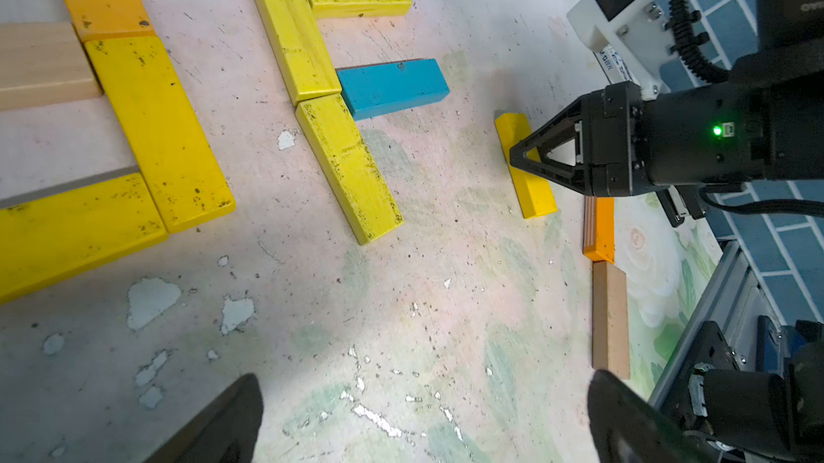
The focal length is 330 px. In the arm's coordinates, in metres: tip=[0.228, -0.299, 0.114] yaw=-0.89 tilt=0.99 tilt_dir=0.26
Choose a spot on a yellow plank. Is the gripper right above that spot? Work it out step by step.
Yellow plank: pixel (136, 74)
Going straight down, the gripper lands at: (320, 357)
Offset right in the picture ≈ -0.105 m
Offset up in the picture ≈ 0.118 m
Picture right, in the arm's axes = (cos(yaw), sin(yaw)) = (cos(-0.89), sin(-0.89)) = (0.629, -0.777)
Picture up, in the arm's axes = (-sin(yaw), cos(yaw)) = (0.777, 0.629)
Move = offset right * picture right + offset up * picture up = -0.105 * (0.629, -0.777) + 0.118 * (0.777, 0.629) = (0.026, 0.156) m
New position = tip + move = (0.228, -0.299) + (0.026, 0.156) = (0.254, -0.143) m
Length of the move = sqrt(0.026^2 + 0.156^2) = 0.158 m
Lined up (within 0.02 m)? 0.158 >= 0.02, so no
